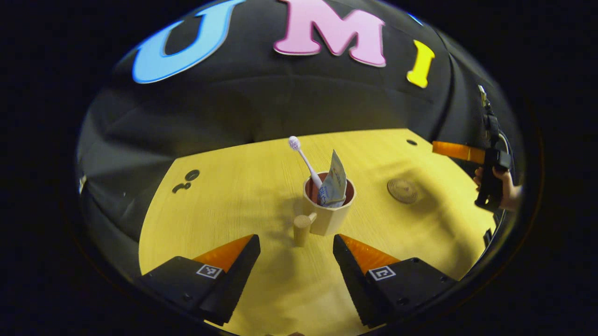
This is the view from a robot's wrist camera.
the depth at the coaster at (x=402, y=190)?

Approximately 0.303 metres.

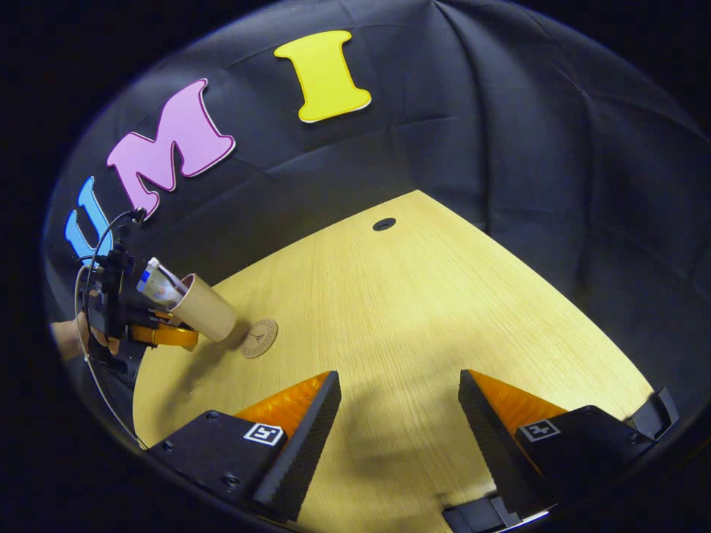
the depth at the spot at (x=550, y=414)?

Approximately 0.059 metres.

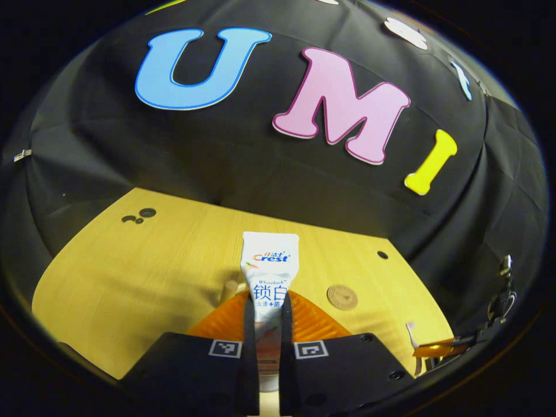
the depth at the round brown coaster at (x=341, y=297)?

Approximately 0.379 metres.

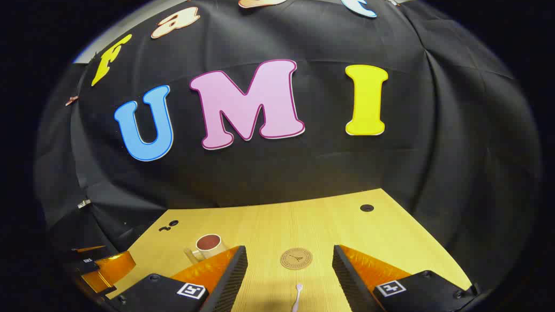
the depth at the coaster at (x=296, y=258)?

Approximately 0.383 metres.

